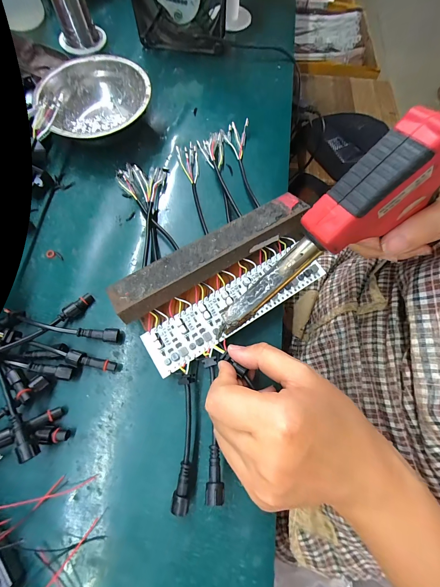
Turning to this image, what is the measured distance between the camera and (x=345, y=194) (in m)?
0.142

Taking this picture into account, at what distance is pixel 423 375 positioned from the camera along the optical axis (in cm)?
18.0

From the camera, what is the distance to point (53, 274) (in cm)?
25.1

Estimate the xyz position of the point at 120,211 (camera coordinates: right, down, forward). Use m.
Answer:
(-0.110, -0.090, 0.277)

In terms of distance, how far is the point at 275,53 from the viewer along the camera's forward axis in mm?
361

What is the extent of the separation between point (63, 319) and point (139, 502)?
0.533 ft

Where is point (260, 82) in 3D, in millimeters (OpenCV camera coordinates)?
(55, -290, 346)

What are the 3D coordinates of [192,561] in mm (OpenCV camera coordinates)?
(-20, 195, 182)

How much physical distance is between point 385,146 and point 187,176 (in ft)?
0.697

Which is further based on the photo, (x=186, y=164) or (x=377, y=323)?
(x=186, y=164)

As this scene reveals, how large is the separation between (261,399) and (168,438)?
0.108 meters

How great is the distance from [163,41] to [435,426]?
0.542m

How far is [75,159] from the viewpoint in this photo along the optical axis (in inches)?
11.75

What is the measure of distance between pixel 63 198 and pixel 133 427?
0.251m

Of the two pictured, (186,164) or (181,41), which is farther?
(181,41)

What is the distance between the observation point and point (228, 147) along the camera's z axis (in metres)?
0.308

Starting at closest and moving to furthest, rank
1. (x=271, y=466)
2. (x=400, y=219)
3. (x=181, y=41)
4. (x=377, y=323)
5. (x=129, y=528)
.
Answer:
(x=271, y=466) < (x=400, y=219) < (x=129, y=528) < (x=377, y=323) < (x=181, y=41)

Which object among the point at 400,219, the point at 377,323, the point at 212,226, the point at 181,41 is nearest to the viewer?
the point at 400,219

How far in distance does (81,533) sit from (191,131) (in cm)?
40.9

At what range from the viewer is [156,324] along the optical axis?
21.7 cm

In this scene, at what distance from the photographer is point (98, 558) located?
181 millimetres

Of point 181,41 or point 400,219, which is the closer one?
point 400,219

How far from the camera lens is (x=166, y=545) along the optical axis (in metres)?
0.186
